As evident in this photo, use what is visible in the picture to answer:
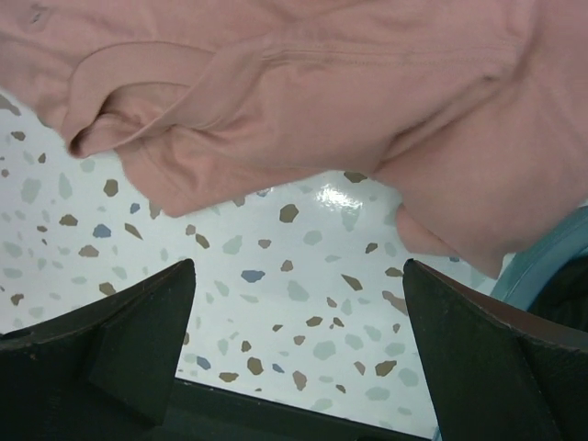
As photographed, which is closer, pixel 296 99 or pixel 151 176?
pixel 296 99

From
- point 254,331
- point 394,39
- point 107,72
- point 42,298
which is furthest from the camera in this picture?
point 42,298

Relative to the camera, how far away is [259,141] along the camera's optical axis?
0.23 metres

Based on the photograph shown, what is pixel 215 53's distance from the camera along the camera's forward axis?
0.23 metres

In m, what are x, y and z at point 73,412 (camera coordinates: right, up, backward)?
(-0.045, -0.037, -0.071)

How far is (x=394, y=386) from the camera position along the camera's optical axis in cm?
29.1

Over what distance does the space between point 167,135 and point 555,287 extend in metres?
0.28

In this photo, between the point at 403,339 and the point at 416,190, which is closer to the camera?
the point at 416,190

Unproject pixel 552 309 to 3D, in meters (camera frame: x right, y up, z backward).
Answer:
(0.163, -0.054, -0.232)

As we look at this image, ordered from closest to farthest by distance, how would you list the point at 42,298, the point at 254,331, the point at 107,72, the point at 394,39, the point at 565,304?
the point at 394,39 → the point at 565,304 → the point at 107,72 → the point at 254,331 → the point at 42,298

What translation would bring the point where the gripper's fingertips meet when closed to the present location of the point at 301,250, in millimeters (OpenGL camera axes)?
(2, 0, -119)

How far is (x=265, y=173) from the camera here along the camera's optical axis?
0.25 meters

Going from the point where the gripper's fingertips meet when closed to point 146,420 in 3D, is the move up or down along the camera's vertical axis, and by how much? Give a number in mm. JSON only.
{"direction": "down", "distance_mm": 38}

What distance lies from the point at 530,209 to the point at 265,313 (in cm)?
20.1

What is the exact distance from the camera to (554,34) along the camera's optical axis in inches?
7.54

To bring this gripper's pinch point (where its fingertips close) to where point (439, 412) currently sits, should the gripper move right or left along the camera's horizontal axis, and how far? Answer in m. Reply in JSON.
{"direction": "right", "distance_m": 0.044}

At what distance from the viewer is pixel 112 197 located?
11.33 inches

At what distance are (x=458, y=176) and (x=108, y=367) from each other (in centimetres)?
19.8

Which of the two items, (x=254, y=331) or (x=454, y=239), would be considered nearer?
(x=454, y=239)

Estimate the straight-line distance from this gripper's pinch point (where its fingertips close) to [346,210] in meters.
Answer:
0.11

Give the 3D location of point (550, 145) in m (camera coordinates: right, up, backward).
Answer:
(0.140, 0.045, -0.200)

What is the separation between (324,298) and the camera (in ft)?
0.91

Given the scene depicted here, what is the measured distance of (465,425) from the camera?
0.09 metres

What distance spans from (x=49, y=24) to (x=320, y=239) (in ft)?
0.80

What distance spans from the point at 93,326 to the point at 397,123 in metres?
0.18

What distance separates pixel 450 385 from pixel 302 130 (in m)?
0.16

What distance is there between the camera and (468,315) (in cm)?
9.2
